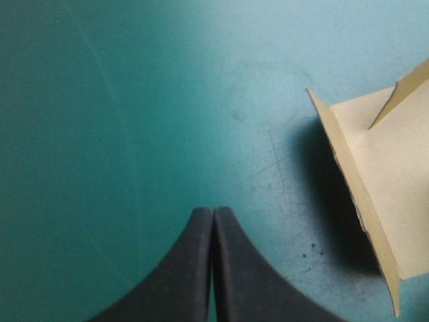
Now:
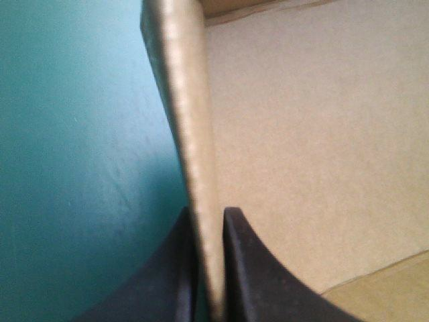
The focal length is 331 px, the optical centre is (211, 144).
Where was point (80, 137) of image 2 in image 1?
[308, 67]
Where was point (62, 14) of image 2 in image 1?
out of view
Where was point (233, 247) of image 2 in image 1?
on the gripper
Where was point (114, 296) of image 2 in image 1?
on the gripper
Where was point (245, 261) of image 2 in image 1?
on the gripper
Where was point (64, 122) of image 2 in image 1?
[294, 57]
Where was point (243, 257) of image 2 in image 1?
on the gripper
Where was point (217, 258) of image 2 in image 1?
moved
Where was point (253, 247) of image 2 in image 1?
on the gripper
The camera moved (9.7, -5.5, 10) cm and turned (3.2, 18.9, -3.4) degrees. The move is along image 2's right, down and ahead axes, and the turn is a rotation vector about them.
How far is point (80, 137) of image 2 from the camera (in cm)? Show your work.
In image 1: (308, 67)
Lens distortion: small
With the camera's turn undone = (308, 67) rotated by (-3.2, -18.9, 3.4) degrees = (199, 92)
Shift in x = 199 - 80 = 119 px
Pixels from centre = 199 - 211 = -12 px
Depth = (focal length * move right - pixels from centre * move ahead) / shift = (331 * 9.7 - (-12) * 10) / 119 = (3210.7 - (-120)) / 119 = 3330.7 / 119 = 28.0 cm
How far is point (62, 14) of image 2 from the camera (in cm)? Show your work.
In image 1: out of view, so can't triangulate
Depth by eye ~ 31.9 cm
